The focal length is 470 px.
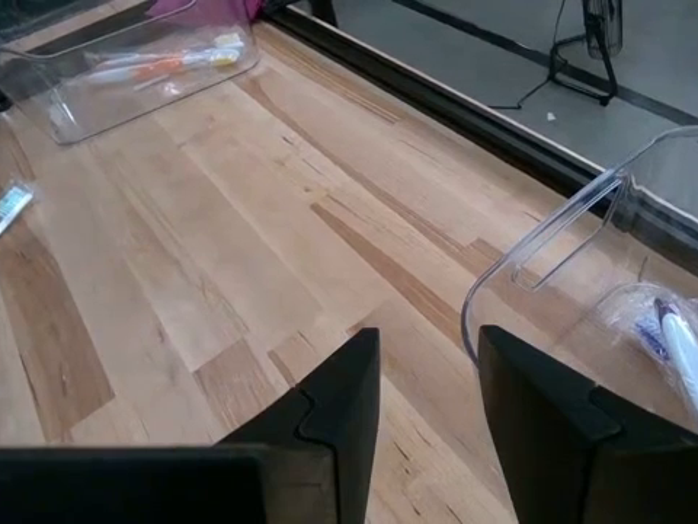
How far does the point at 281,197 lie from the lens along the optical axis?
0.390m

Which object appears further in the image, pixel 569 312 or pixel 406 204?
pixel 406 204

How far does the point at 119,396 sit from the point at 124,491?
303 millimetres

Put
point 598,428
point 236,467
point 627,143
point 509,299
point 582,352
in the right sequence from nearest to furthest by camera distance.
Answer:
point 236,467 → point 598,428 → point 582,352 → point 509,299 → point 627,143

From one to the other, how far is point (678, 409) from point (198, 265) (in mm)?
320

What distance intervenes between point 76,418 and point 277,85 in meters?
0.354

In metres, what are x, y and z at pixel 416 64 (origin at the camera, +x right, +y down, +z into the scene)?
(0.297, -0.858, 2.023)

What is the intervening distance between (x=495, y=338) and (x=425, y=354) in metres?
0.191

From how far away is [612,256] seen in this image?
0.958ft

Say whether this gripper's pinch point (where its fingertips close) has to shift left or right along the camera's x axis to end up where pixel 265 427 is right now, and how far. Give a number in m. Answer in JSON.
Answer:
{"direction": "left", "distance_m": 0.031}

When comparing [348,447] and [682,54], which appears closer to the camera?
[348,447]

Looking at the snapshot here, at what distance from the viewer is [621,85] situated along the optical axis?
1.694 metres

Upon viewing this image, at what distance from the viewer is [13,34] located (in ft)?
2.217

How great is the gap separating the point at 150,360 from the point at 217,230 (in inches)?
4.40

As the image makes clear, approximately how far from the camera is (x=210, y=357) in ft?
1.015

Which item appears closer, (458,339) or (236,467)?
(236,467)

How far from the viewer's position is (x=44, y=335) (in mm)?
348

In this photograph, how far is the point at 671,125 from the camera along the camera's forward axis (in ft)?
4.981

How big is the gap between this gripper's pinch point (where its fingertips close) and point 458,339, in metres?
0.181

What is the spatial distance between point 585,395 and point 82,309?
1.209ft

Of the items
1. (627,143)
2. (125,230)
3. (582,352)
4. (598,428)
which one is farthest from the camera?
(627,143)

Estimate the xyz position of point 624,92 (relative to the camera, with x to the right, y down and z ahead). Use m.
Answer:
(1.031, -0.636, 1.664)

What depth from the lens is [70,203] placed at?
1.434ft

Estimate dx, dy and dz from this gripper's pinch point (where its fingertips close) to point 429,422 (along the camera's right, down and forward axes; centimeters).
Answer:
(2.4, 6.9, 14.6)

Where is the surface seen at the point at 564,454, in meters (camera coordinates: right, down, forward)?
(0.030, 0.027, 0.062)

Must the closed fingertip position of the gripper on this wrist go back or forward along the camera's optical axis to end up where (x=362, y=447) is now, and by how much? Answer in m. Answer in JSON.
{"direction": "back", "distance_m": 0.030}

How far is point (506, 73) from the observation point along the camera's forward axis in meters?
1.866
